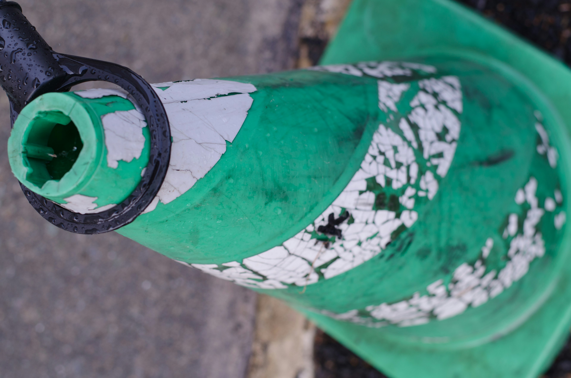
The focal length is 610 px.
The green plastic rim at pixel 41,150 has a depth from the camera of 357 millimetres.
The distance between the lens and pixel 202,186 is 389 millimetres.
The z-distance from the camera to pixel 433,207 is 510 millimetres.
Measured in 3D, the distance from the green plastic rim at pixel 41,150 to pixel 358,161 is 217 millimetres.
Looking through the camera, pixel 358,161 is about 451 millimetres away.
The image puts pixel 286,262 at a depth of 452 millimetres.
